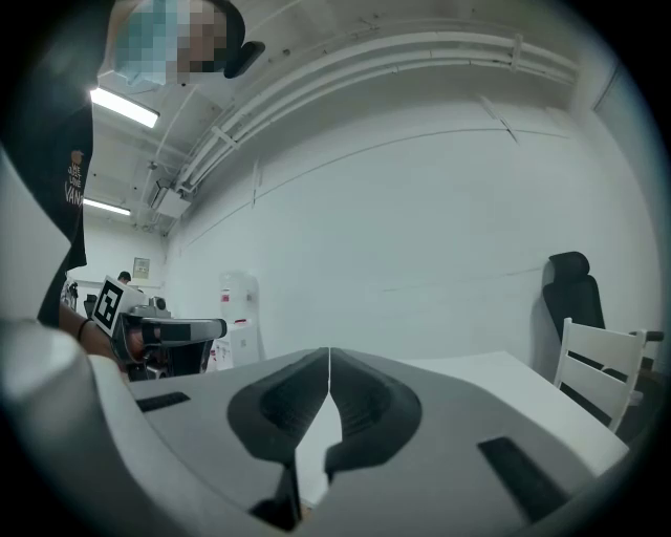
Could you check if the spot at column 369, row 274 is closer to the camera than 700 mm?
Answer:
no
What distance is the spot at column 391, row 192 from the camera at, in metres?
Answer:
From the viewpoint of this photo, the spot at column 391, row 192 is 0.946 m away.
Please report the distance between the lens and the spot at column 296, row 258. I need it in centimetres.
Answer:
The spot at column 296, row 258 lies at roughly 116.9 cm from the camera.
